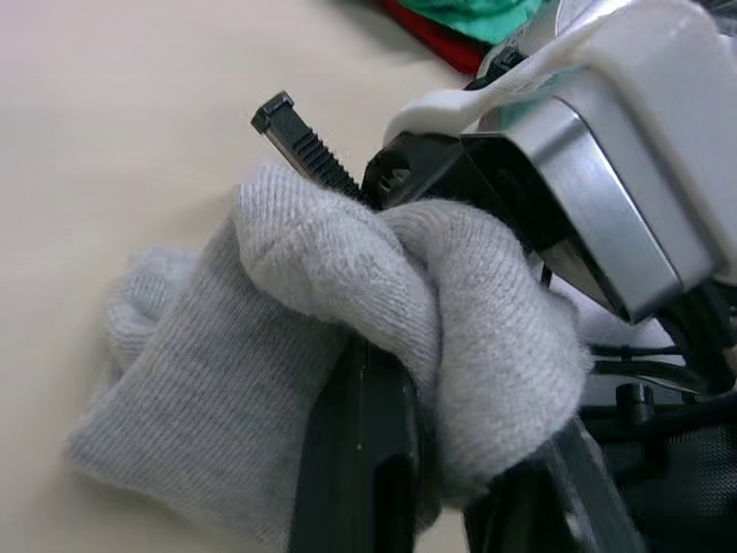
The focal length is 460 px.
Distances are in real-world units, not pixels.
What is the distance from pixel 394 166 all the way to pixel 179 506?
93mm

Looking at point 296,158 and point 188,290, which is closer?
point 188,290

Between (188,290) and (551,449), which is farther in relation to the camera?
(188,290)

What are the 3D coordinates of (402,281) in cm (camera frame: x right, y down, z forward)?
(0.5, 0.1, 6.5)

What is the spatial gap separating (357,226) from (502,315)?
0.024 meters

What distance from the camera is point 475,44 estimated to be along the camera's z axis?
294 mm

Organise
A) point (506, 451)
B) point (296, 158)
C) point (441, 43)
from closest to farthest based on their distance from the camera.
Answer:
point (506, 451)
point (296, 158)
point (441, 43)

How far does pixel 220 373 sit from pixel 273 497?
2.4 cm

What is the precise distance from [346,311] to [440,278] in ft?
0.049

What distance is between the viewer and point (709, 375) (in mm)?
115

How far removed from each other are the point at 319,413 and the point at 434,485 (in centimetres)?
1.8

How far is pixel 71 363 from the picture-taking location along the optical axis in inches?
3.87

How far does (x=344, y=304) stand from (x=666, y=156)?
52mm

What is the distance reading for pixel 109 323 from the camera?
0.331ft

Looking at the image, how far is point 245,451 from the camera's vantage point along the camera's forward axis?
0.079 metres

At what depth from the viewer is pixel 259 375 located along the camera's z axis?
7.9 cm

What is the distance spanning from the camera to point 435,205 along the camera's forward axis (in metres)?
0.075

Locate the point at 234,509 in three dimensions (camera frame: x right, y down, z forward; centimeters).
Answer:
(-2.4, 4.2, 8.0)

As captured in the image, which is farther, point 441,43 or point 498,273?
point 441,43

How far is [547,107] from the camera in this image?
0.068 m

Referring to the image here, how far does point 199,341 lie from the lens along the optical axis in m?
0.079

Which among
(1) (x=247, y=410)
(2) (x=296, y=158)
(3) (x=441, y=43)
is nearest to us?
(1) (x=247, y=410)

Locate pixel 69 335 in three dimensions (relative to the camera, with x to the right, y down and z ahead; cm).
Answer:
(-6.8, 1.4, 10.2)
